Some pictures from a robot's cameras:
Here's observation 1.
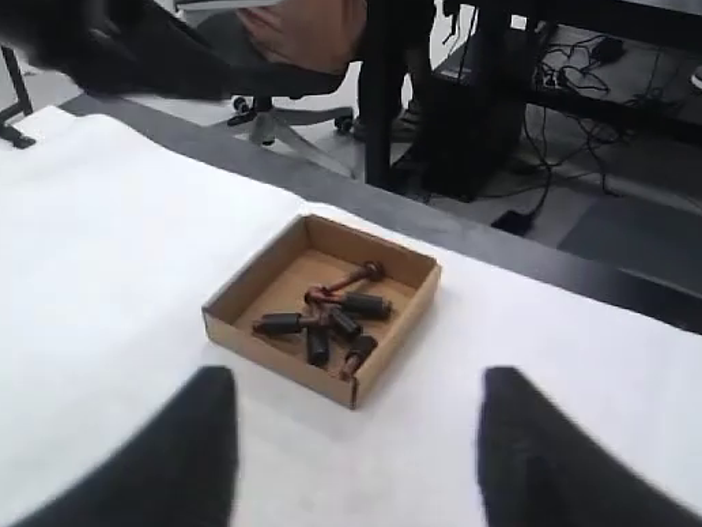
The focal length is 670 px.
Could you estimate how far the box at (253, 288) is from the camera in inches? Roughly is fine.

24 inches

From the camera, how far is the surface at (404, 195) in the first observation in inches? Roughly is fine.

74 inches

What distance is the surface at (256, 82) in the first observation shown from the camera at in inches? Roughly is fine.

65 inches

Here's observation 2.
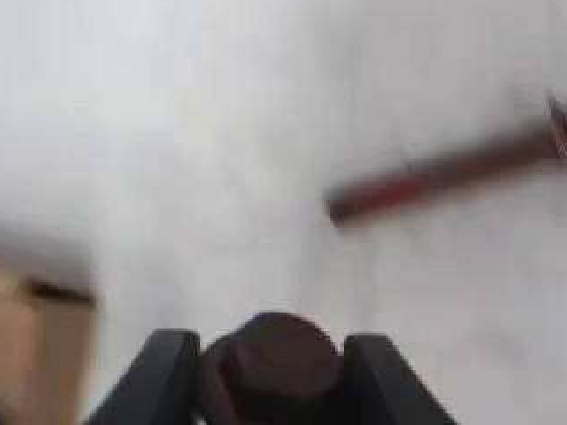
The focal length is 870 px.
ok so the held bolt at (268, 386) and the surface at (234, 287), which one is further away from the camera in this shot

the surface at (234, 287)

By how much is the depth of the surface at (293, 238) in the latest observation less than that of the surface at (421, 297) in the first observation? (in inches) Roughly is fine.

12 inches

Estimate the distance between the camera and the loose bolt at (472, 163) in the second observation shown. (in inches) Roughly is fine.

9 inches

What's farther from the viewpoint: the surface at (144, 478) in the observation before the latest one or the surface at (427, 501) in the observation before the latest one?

the surface at (427, 501) in the observation before the latest one

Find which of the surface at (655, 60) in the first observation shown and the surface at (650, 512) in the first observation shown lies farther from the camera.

the surface at (655, 60) in the first observation shown

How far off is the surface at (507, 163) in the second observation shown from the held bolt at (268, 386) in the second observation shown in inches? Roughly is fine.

6 inches

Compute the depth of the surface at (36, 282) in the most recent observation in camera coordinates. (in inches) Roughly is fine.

10 inches

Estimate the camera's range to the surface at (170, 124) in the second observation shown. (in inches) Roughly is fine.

11 inches

